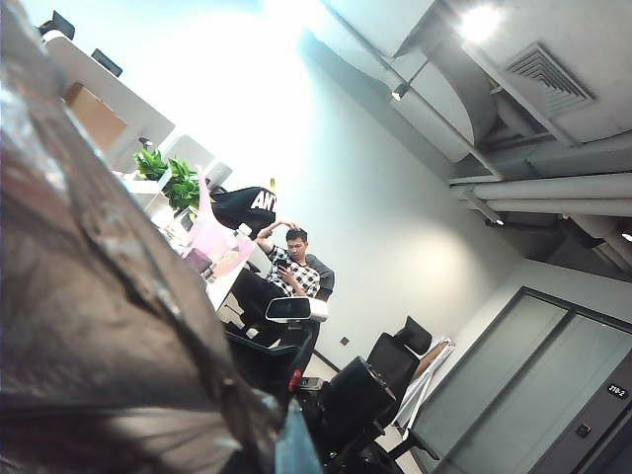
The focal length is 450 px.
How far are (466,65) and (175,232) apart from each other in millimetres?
3732

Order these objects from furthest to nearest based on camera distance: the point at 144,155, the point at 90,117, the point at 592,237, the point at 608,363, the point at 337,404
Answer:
the point at 592,237, the point at 608,363, the point at 144,155, the point at 90,117, the point at 337,404

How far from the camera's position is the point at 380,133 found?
5330 mm

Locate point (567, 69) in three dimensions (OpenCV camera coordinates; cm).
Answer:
(178.5, -124.2, 331.0)

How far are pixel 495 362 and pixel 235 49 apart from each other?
443.6 centimetres

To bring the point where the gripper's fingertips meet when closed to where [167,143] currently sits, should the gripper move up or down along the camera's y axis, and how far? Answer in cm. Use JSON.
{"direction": "up", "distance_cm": 54.5}

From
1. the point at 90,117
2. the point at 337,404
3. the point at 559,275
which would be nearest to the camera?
the point at 337,404

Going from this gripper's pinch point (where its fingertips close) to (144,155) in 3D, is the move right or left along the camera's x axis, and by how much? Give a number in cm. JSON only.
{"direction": "left", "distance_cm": 60.6}

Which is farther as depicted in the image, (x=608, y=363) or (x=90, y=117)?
(x=608, y=363)

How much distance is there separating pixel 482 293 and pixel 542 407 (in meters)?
1.849

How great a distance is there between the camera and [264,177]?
16.113 feet

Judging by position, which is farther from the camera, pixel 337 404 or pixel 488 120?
pixel 488 120

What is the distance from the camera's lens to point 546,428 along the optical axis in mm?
3995

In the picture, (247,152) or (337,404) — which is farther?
(247,152)

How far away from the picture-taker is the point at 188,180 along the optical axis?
5.193 ft

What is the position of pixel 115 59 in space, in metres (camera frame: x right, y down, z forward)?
(-2.057, -1.759, 4.432)

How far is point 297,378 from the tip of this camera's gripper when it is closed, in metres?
0.331

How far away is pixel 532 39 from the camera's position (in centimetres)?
328.5

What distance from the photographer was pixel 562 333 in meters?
4.614

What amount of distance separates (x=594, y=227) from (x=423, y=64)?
219.1cm

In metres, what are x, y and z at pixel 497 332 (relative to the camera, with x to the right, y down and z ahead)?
(2.043, 1.108, 5.320)

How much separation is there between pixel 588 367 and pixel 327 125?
3574 mm

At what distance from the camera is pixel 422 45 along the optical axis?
4.127m

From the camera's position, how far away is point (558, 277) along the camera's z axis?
5.197 m

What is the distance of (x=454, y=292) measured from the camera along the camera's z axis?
18.623 feet

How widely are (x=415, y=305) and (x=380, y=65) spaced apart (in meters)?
2.799

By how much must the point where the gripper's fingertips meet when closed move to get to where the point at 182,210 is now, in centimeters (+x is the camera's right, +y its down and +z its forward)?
(-51.3, -14.0, 155.6)
